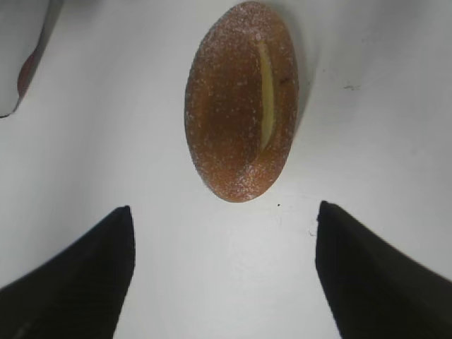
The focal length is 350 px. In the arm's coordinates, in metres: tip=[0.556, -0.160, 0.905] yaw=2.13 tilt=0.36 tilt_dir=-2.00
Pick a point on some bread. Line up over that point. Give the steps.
Bread: pixel (241, 99)
Going straight down, the gripper lands at: (247, 185)
Offset right in the image ≈ -0.001 m
Offset up in the image ≈ 0.047 m
Image right, in the arm's axes = (cos(yaw), sin(yaw)) = (cos(2.13), sin(2.13)) = (-0.531, 0.848)
Image up, in the arm's axes = (-sin(yaw), cos(yaw)) = (-0.848, -0.531)
Move = offset right × image right + offset up × image up = -0.001 × (-0.531, 0.848) + 0.047 × (-0.848, -0.531) = (-0.039, -0.026) m
New position = tip + move = (0.556, -0.160) + (-0.039, -0.026) = (0.517, -0.186) m
Length of the move = √((-0.039)² + (-0.026)²) = 0.047 m
Lined up already (within 0.02 m)? 0.047 ≥ 0.02, so no
